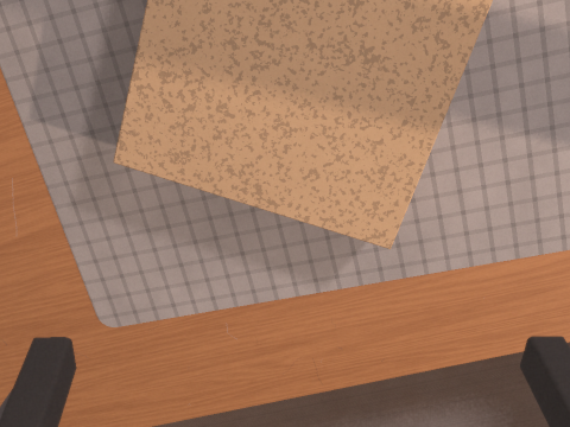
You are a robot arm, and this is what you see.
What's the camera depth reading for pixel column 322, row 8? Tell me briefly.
Its depth is about 0.384 meters.
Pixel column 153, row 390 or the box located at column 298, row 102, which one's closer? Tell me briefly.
The box located at column 298, row 102 is nearer.
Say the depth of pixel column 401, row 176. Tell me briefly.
I'd estimate 0.417 meters.
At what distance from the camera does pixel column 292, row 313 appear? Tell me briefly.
Roughly 0.516 meters from the viewpoint.
